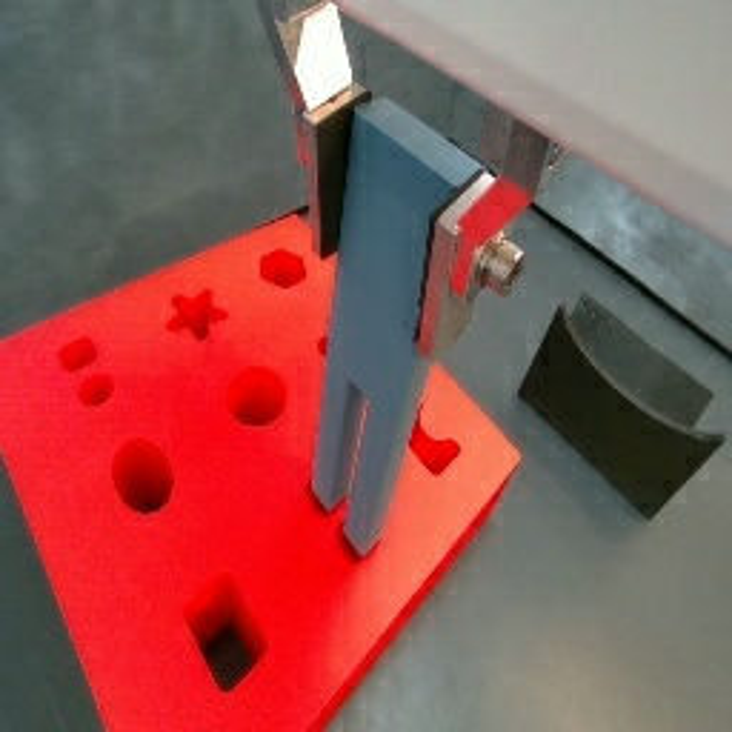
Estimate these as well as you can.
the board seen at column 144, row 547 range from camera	20.6cm
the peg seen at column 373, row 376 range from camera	16.0cm
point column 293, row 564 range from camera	21.4cm
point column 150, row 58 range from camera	36.0cm
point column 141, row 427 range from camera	24.0cm
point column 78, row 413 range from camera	23.8cm
